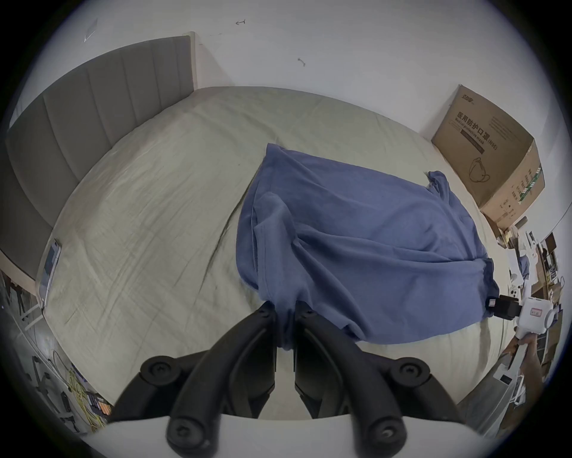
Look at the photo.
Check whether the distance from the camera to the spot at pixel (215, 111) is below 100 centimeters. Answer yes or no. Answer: yes
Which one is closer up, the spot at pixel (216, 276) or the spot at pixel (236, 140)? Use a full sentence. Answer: Of the spot at pixel (216, 276) and the spot at pixel (236, 140), the shallower in depth is the spot at pixel (216, 276).
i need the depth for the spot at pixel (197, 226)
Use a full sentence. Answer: The distance from the camera to the spot at pixel (197, 226) is 20.8 centimeters.
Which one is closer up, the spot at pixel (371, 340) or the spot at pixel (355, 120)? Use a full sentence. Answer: Between the spot at pixel (371, 340) and the spot at pixel (355, 120), the one more in the foreground is the spot at pixel (371, 340).
